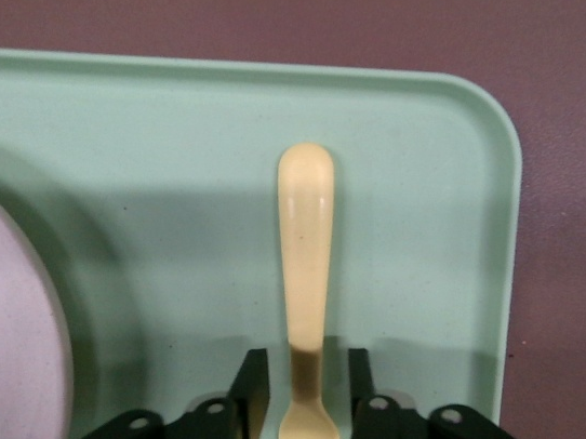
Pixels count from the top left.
approach-axis distance from the fingertips to the plate at column 28, row 349	9 mm.
up-down alignment to the plate at column 28, row 349, tool frame	6 mm up.
camera depth of the tray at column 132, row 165	169 mm.
the tray horizontal side vs hand	Left.
